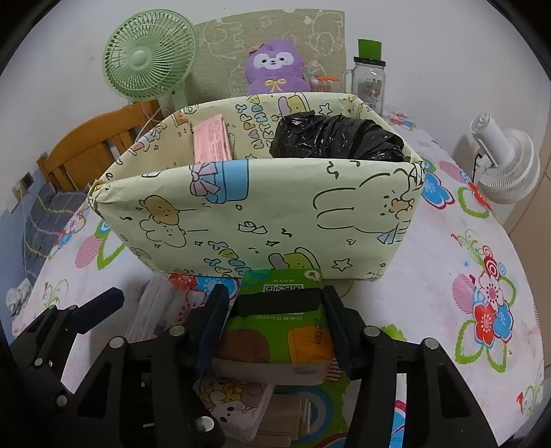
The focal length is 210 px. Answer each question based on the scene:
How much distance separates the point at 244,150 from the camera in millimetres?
225

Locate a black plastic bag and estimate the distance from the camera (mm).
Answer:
(338,136), 115 mm

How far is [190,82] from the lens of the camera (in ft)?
1.52

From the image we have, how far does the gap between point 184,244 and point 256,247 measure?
46mm

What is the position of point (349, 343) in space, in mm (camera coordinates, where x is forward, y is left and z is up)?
(70, -29, -41)

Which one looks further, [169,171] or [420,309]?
[420,309]

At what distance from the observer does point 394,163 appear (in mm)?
77

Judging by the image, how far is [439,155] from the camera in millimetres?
274

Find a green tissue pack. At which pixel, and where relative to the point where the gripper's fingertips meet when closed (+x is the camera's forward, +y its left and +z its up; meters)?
(282, 331), offset (-0.038, -0.003, -0.007)

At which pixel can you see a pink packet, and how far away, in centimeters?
(211, 141), 19.5 centimeters

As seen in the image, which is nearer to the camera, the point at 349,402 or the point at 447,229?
the point at 349,402

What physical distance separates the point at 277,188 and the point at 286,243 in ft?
0.12

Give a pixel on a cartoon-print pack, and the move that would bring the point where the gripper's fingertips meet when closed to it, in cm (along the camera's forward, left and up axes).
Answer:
[234, 399], offset (-5.4, 1.9, -3.9)

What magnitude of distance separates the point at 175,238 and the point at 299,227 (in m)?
0.08

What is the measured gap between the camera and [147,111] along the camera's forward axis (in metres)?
0.48

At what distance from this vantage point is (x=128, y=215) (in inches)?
4.20

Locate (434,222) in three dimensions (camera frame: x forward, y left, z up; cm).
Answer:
(17.9, -17.1, 1.5)

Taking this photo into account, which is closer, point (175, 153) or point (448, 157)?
point (175, 153)

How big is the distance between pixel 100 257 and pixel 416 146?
51.5 cm

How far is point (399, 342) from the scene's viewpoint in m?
0.07

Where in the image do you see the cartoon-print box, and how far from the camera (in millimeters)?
[261, 214], 101 millimeters

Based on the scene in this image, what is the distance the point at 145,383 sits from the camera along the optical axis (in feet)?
0.21

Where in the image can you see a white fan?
[506,165]
